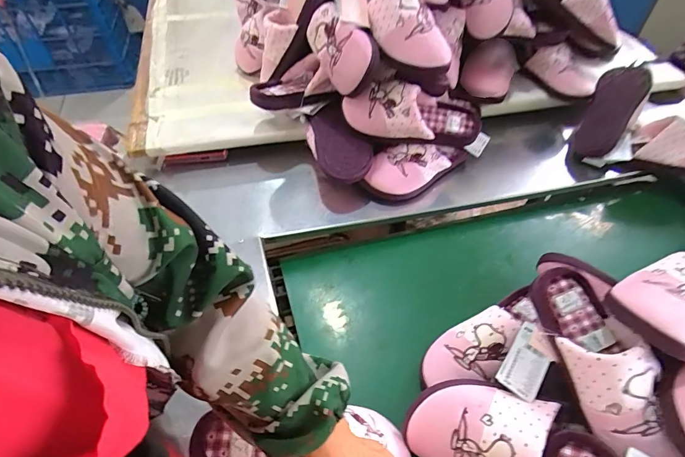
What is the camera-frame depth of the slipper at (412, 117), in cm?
66.8
